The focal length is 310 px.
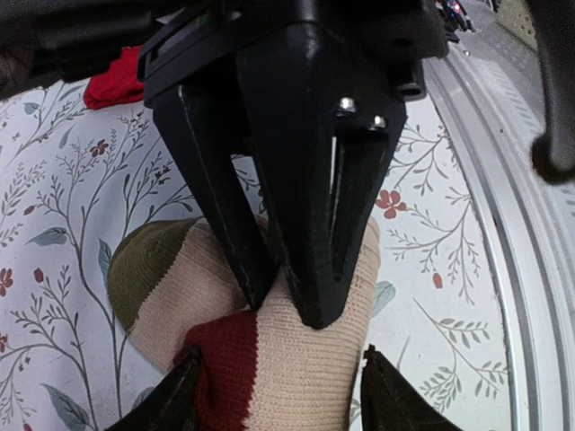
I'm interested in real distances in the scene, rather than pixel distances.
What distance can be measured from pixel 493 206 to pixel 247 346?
0.172m

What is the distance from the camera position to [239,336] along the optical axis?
84 millimetres

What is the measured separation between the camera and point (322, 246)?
0.249 ft

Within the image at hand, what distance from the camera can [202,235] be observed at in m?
0.119

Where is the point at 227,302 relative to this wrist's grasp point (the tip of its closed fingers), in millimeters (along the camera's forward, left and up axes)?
(22, 23, 16)

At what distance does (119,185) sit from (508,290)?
9.06 inches

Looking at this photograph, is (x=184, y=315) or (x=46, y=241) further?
(x=46, y=241)

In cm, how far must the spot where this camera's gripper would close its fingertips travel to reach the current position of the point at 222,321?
2.6

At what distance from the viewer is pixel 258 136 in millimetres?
67

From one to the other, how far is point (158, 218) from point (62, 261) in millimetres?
61

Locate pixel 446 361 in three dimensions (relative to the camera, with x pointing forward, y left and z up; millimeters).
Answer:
(118, -75, -70)

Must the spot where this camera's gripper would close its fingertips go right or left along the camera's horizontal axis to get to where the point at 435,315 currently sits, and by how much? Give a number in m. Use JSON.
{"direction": "right", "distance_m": 0.072}

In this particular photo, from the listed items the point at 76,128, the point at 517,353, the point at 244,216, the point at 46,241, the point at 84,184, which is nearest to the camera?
the point at 244,216

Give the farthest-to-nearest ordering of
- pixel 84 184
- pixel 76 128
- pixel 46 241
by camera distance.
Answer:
1. pixel 76 128
2. pixel 84 184
3. pixel 46 241

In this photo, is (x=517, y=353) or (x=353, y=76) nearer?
(x=353, y=76)

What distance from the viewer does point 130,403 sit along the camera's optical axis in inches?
4.03

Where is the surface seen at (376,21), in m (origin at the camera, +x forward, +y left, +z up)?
(0.063, -0.023, 0.047)

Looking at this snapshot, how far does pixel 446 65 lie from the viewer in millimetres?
253

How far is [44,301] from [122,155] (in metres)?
0.099

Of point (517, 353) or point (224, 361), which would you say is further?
point (517, 353)

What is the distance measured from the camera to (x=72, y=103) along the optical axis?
20.2cm

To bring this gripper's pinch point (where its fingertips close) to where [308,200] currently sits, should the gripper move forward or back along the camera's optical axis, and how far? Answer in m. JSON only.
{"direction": "back", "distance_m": 0.025}

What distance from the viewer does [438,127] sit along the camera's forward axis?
0.200m

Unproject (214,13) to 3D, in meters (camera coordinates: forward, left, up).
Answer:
(0.069, 0.019, 0.053)

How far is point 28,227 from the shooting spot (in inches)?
5.58

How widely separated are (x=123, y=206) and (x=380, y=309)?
0.468 ft

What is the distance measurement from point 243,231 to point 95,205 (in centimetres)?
11.3
